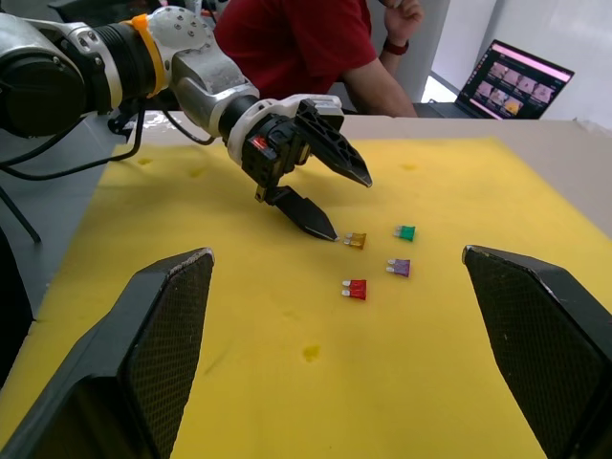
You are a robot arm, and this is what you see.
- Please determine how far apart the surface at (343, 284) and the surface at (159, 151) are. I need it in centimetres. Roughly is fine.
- Around 26 cm.
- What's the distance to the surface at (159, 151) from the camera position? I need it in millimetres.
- 419 mm from the camera.
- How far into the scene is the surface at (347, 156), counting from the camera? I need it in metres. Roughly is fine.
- Around 0.29 m.
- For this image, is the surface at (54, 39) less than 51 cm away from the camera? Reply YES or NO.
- YES
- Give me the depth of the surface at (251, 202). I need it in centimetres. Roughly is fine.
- 37 cm from the camera.
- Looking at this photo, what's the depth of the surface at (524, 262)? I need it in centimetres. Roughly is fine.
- Maybe 8 cm.
